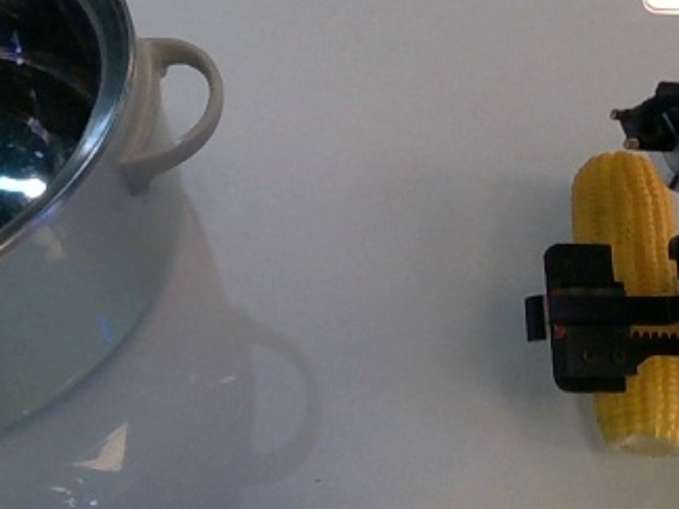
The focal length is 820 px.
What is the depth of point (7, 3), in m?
0.446
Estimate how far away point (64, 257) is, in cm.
37.0
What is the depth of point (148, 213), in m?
0.379
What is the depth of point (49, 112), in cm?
45.8
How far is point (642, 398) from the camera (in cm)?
36.8
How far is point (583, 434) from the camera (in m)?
0.405
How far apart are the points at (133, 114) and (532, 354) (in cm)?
19.5
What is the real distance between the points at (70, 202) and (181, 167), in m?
0.049
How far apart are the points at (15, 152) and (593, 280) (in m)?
0.311
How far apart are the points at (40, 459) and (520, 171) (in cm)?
30.4
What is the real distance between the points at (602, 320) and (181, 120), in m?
0.198
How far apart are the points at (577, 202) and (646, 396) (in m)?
0.111
